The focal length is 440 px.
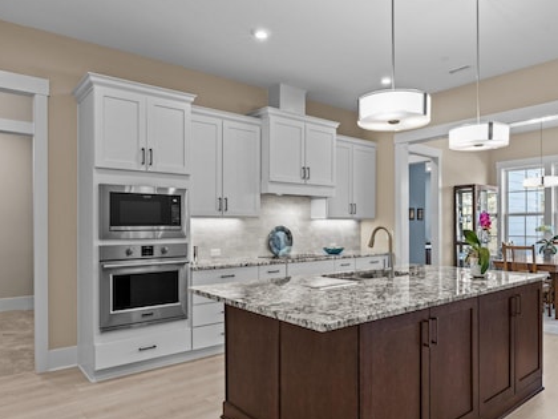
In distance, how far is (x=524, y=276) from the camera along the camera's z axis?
2955mm

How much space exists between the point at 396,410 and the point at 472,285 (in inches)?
37.2

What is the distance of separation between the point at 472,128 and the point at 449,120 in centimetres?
227

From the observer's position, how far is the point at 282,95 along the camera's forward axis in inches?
204

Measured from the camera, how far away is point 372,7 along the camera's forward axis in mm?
3365

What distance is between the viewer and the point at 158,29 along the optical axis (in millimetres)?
3864

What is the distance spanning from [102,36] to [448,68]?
3.39 m

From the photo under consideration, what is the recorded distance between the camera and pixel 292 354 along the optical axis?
2.24m

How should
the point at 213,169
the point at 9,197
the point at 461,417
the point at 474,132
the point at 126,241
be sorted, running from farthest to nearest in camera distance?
the point at 9,197 > the point at 213,169 > the point at 126,241 > the point at 474,132 > the point at 461,417

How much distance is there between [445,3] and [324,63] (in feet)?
4.94

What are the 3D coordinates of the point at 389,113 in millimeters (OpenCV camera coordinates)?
(607, -519, 2361)

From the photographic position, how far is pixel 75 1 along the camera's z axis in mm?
3419

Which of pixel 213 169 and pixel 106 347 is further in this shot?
pixel 213 169

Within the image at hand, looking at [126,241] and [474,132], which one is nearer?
[474,132]

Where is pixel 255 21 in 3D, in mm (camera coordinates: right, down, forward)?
(-182, -1544, 3689)

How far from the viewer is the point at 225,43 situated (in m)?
4.11

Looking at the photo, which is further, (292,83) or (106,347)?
(292,83)

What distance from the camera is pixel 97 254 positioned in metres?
3.65

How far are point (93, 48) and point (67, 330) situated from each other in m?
2.55

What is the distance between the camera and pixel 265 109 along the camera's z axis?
4.94 meters

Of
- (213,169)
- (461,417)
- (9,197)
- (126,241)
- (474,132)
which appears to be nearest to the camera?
(461,417)

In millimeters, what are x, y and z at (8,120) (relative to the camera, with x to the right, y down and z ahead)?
(-3329, -1097, 5735)

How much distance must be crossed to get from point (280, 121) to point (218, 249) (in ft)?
5.24
